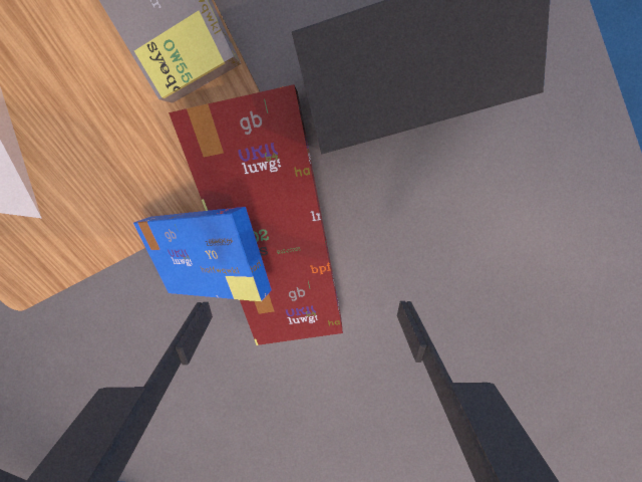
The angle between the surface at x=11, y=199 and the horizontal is 9 deg.
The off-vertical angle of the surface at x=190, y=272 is 70 deg.
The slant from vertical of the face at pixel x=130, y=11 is 90 deg.
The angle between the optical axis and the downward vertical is 22 deg.
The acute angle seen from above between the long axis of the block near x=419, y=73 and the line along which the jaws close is 15 deg.
